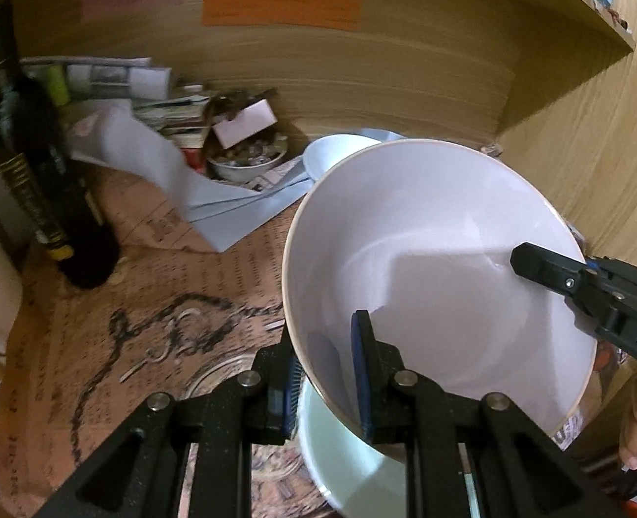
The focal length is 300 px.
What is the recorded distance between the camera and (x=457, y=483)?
4.2 cm

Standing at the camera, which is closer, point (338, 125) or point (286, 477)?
point (286, 477)

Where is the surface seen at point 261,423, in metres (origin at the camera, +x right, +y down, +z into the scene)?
(-0.015, 0.043, 0.069)

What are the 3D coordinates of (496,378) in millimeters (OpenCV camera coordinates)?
(90, 63, 126)

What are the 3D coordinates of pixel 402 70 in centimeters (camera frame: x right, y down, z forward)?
(12.4, -27.9, 37.2)

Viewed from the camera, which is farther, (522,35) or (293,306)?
(522,35)

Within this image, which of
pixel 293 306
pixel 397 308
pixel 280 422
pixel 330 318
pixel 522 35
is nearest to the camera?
pixel 280 422

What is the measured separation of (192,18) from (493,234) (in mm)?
400

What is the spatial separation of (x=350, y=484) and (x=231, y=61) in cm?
45.0

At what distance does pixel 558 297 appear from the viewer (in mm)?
127

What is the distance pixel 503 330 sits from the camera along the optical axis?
142mm

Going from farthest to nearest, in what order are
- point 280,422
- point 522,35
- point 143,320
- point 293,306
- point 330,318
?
point 522,35
point 143,320
point 330,318
point 293,306
point 280,422

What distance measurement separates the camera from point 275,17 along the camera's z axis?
28.8cm

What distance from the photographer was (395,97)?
15.94 inches

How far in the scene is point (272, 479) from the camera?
0.513 ft

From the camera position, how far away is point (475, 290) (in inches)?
6.17

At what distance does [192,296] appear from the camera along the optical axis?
251 millimetres

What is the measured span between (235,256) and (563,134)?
1.638 feet

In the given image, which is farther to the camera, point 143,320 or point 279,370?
point 143,320

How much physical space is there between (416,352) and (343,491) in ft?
0.315

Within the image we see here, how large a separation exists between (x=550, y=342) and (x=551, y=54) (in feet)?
1.579

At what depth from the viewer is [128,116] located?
0.225m

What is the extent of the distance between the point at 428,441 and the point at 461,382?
9.5cm
